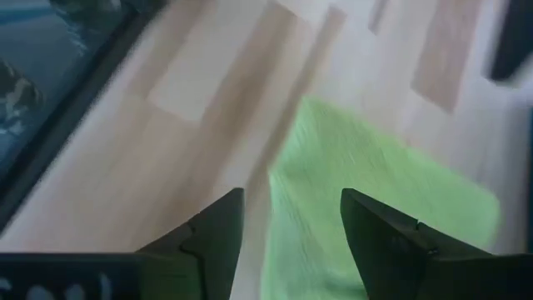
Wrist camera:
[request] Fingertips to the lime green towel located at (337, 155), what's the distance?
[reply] 0.089 metres.
